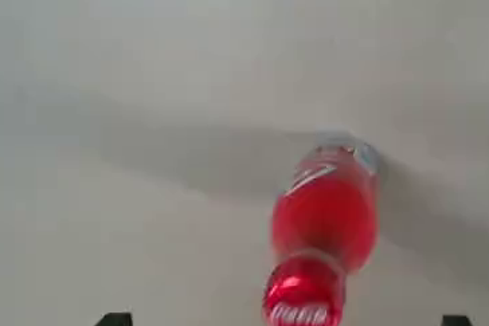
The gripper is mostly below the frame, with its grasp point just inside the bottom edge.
Question: Determine the lateral and vertical displacement of the end effector required to align it with the small slim red bottle in the tool frame. Use cm. Return JSON. Count left and down as positive.
Answer: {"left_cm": -1.0, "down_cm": -1.2}

Question: How far from the tips of my gripper is the red cap? Use cm. Return JSON.
Answer: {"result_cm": 3.1}

Question: How far ahead of your fingertips is the small slim red bottle, counting only the way the gripper faces? Use cm. Return JSON.
Answer: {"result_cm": 8.3}

